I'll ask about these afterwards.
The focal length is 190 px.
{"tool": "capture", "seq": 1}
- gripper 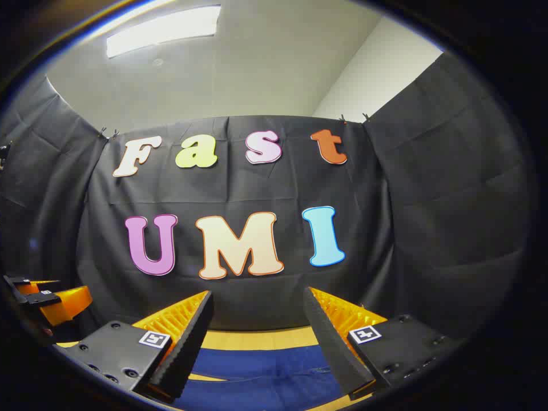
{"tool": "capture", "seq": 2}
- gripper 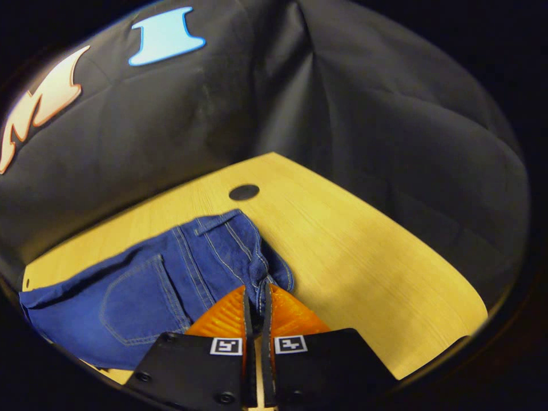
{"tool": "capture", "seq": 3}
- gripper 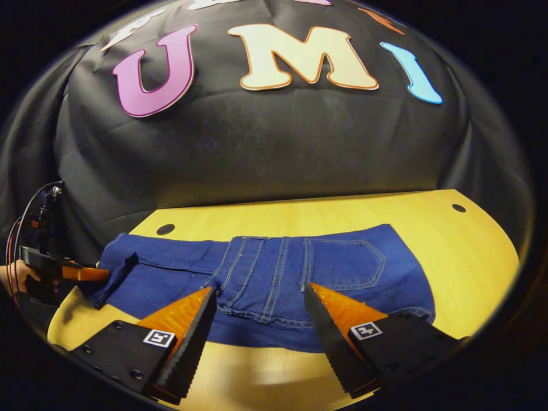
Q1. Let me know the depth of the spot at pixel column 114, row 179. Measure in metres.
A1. approx. 0.432 m

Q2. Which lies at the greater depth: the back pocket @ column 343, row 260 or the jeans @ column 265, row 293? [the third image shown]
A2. the back pocket

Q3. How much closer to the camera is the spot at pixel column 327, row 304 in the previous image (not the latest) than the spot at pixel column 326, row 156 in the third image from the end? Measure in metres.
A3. 0.704 m

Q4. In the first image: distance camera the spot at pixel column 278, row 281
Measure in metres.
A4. approx. 0.670 m

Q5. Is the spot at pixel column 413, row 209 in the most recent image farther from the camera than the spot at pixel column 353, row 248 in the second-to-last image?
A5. yes

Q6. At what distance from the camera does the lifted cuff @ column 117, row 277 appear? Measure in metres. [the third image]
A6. approx. 0.226 m

